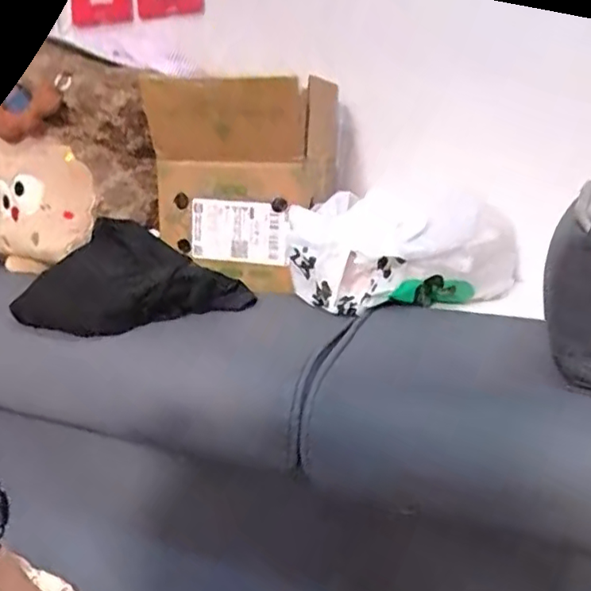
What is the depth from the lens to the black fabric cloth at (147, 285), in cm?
66.4
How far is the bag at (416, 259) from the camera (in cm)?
70.3
